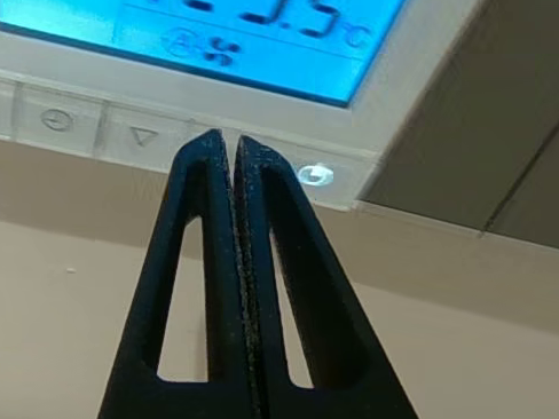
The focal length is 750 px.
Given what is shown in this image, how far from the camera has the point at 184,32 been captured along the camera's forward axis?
0.126 meters

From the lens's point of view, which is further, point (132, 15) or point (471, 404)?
point (471, 404)

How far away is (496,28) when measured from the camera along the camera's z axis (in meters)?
0.133

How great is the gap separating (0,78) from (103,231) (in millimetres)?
65

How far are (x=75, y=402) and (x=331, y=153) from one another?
5.85 inches

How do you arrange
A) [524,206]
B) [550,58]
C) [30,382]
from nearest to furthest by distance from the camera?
[550,58] < [524,206] < [30,382]

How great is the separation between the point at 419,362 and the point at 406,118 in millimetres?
110

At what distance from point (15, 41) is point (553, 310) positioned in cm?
16.2

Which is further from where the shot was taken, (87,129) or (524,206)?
(524,206)

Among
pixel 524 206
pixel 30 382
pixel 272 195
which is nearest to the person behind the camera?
pixel 272 195

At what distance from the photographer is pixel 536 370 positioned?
0.785ft

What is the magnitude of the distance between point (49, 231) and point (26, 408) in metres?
0.095

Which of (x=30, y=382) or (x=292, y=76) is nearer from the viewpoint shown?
(x=292, y=76)

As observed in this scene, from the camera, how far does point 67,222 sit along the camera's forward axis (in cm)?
18.3

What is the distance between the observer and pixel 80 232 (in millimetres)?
186

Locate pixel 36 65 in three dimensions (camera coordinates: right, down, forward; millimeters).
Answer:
(-44, -26, 128)

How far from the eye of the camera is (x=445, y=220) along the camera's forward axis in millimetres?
164

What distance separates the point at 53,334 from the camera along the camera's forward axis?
219 mm

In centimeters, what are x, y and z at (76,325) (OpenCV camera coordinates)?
(-6.0, 3.5, 21.5)

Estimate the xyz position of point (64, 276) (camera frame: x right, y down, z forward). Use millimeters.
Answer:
(-59, 18, 199)

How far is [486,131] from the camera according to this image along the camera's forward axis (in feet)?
0.487

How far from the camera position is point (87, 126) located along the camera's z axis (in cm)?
13.8
